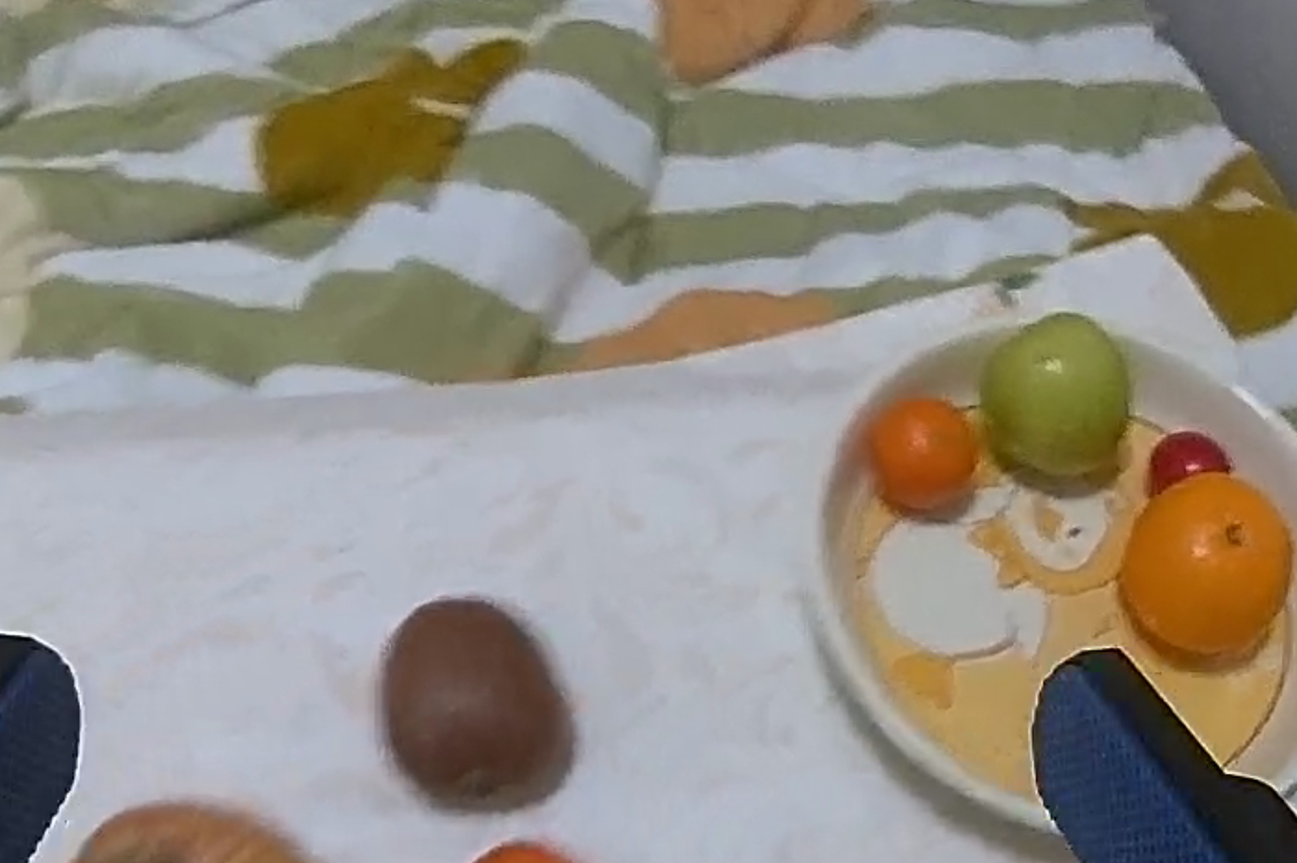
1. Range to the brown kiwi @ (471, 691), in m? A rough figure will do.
Estimated at 0.30 metres.
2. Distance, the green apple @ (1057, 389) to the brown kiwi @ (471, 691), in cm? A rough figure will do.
Looks like 21 centimetres.
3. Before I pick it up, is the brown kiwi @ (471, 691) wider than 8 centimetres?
no
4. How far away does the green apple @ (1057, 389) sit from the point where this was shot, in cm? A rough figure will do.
The depth is 36 centimetres.
